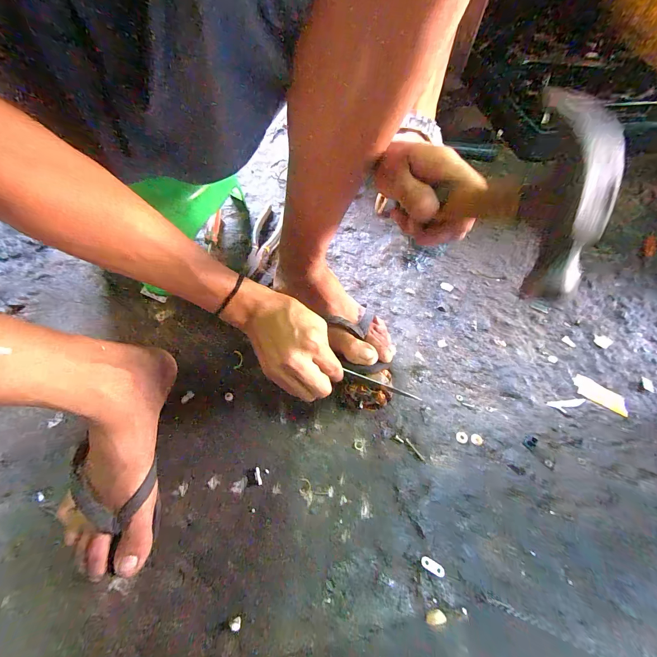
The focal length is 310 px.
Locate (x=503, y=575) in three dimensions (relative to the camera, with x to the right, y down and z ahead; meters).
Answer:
(0.192, 0.272, 0.343)

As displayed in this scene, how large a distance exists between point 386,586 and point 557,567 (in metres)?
0.192

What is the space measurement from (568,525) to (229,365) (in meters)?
0.474

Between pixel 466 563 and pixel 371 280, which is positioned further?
pixel 371 280

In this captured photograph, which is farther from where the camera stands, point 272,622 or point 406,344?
point 406,344

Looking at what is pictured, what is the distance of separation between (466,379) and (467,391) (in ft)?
0.062

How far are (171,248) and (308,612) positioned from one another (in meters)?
0.386

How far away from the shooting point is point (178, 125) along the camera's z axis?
0.267 metres

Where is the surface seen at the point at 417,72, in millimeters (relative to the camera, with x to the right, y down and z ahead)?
(60, -172, 209)

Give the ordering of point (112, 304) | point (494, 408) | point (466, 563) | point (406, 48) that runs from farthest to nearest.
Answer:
1. point (112, 304)
2. point (494, 408)
3. point (466, 563)
4. point (406, 48)

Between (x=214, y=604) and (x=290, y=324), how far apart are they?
0.993ft

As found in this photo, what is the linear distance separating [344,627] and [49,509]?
36.5cm

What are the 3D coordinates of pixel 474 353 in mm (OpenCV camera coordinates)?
(227, 39, 483)

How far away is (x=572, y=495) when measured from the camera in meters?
0.385

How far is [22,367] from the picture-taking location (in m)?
0.266

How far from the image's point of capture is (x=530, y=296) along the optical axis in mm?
544

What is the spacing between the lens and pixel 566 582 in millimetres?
338

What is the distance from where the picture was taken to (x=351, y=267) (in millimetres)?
563

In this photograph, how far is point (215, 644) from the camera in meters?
0.309

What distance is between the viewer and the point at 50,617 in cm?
32.6

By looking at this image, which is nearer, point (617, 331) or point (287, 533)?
point (287, 533)

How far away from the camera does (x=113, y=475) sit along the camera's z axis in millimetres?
326

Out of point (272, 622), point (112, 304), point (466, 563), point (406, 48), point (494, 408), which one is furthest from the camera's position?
point (112, 304)
